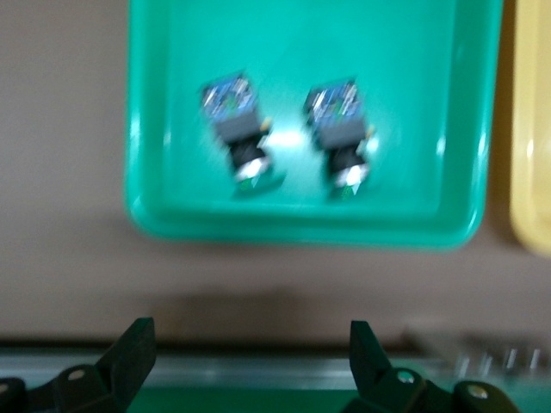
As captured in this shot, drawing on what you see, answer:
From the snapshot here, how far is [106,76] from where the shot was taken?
24.5cm

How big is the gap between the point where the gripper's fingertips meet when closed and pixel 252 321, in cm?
10.0

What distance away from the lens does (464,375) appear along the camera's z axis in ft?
0.65

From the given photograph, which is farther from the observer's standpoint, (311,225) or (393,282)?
(393,282)

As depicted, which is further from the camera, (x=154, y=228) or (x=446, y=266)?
(x=446, y=266)

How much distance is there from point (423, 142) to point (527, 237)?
10.0 cm

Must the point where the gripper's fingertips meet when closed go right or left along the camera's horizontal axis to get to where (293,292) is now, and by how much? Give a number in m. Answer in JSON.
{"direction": "right", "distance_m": 0.023}

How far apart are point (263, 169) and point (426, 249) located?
14.3cm

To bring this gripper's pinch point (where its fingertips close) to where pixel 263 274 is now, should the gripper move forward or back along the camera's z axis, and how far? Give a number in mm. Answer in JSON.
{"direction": "forward", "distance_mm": 94}

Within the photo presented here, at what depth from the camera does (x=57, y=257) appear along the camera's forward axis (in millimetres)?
252

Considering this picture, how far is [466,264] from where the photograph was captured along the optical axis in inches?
10.30

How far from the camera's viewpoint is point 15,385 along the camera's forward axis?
9.9 centimetres

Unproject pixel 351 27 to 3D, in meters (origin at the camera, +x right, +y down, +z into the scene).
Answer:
(0.056, -0.136, 0.249)

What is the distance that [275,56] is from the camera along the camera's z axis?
249 millimetres

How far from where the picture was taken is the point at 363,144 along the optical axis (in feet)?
0.77

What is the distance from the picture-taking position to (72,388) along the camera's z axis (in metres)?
0.10

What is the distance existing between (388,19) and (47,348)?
0.36 m

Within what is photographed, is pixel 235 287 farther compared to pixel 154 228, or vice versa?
pixel 235 287

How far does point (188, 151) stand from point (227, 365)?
0.495 feet

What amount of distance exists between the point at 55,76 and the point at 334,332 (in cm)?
28.7

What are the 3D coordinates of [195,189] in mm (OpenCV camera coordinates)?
(-62, -14, 251)

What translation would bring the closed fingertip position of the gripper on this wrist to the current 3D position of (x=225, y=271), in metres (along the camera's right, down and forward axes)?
(-0.030, -0.011, 0.093)

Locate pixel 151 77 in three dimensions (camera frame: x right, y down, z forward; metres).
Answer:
(-0.089, -0.092, 0.232)

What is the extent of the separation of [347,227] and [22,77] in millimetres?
263

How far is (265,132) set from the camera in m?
0.24
